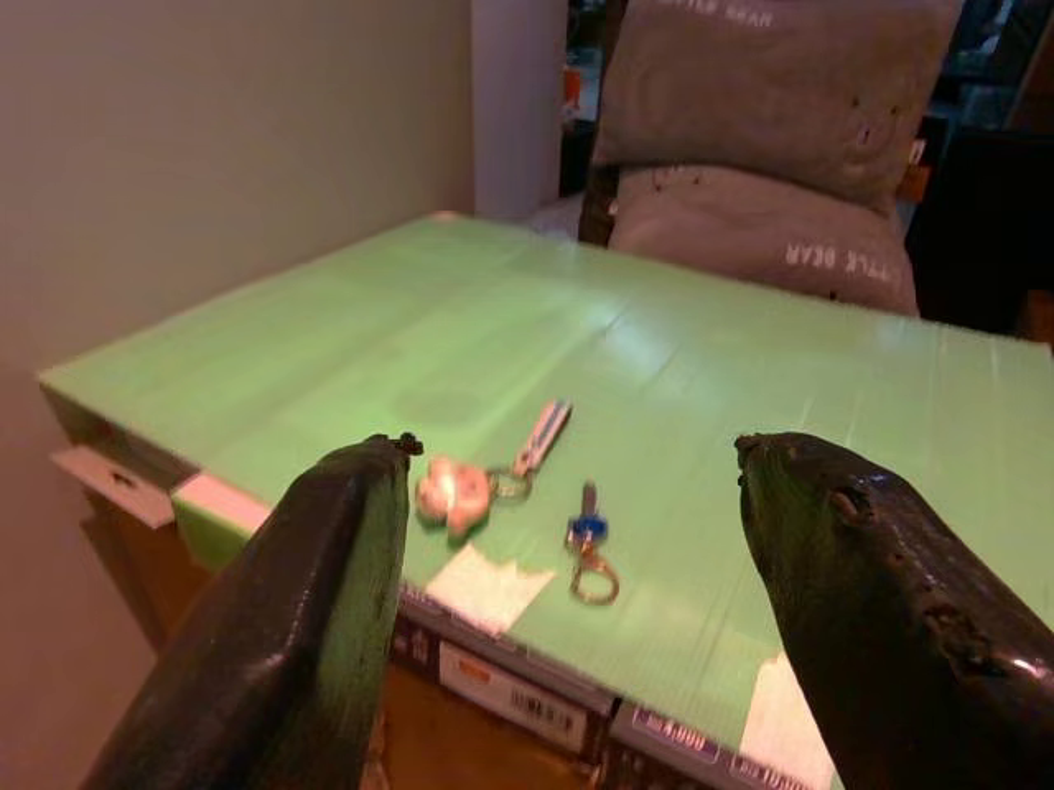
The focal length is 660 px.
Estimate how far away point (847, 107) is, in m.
0.841
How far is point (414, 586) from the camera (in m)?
0.319
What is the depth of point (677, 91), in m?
0.871
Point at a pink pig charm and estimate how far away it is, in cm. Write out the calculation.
Pixel: (455, 489)
Opposite edges: (428, 472), (483, 517)
Size in the image = sqrt((483 - 428)^2 + (517 - 472)^2) = 71 px
Real size: about 3.8 cm
Depth = focal length * real size / size in the image = 660 * 3.8 / 71 = 35.3 cm
